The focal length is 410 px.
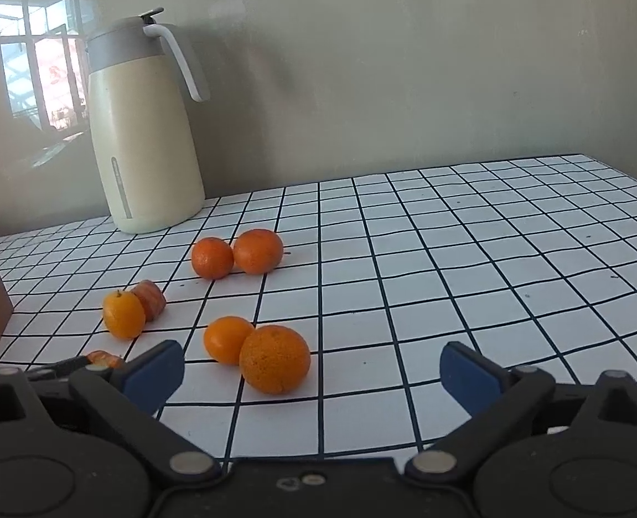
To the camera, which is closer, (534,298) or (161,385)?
(161,385)

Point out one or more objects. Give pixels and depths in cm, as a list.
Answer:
- bench [518, 259]: 31.8 cm
- big orange [275, 359]: 21.6 cm

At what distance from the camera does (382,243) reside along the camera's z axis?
38.2 centimetres

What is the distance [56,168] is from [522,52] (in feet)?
2.58

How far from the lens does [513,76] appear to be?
53.8 cm

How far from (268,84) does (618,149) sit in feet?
1.99

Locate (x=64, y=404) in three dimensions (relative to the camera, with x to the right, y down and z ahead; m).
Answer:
(-0.056, 0.032, 0.075)

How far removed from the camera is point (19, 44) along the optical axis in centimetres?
50.4

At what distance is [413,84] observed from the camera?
1.808 feet

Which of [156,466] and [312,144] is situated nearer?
[156,466]

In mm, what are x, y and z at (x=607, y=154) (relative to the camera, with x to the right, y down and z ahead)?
(505, -179, 577)

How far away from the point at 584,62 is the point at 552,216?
0.36 m

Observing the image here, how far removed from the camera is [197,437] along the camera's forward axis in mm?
203

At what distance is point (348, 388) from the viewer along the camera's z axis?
0.739 feet

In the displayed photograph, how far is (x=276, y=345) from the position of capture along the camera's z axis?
21.9 cm

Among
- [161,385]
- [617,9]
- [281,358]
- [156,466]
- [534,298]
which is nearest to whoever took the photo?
[156,466]

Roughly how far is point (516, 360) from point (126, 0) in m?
0.67

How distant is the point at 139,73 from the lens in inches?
16.80
